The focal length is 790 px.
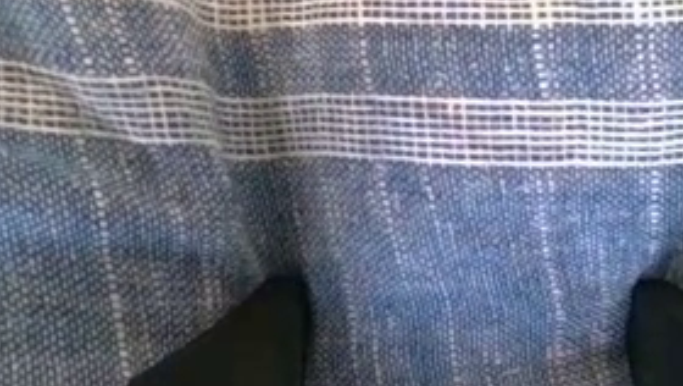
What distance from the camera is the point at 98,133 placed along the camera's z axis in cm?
9.5

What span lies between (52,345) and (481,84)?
2.36 inches

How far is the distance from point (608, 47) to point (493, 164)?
0.020m

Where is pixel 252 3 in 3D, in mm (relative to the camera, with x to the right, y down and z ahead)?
(-11, -24, 101)

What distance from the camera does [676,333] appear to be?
3.49 inches

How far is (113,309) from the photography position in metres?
0.096

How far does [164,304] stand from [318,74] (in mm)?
34

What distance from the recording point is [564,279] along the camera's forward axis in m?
0.103

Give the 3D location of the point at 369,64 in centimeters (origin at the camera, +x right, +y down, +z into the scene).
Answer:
(0.4, -1.6, 9.9)

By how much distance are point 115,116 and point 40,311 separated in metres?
0.024

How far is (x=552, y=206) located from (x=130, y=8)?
0.056m

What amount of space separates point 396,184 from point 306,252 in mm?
15

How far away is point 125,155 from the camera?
9.5 centimetres

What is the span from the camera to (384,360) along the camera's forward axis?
10.6cm

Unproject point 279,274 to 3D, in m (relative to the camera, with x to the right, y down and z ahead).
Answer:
(-0.008, 0.011, 0.104)

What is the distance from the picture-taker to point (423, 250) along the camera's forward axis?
0.103 m

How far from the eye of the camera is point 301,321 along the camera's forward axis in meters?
0.099

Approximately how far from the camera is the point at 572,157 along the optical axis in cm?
9.9
